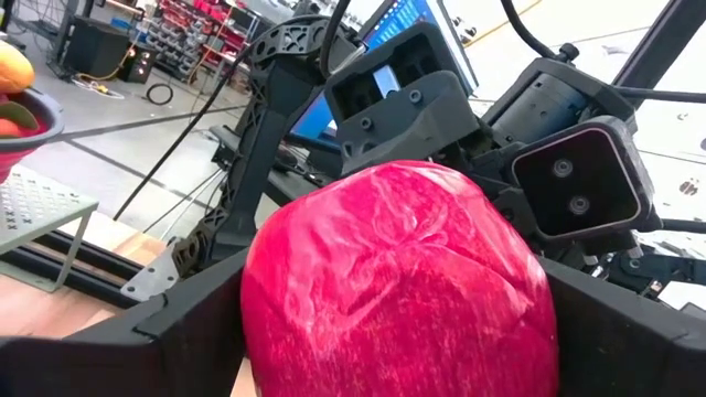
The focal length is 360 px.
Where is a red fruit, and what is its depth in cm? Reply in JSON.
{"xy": [395, 298], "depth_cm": 6.9}
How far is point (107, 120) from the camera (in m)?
3.096
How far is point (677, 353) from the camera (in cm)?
5.7
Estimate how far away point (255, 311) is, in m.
0.076
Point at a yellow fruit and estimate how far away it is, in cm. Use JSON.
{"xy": [18, 75], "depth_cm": 35.5}
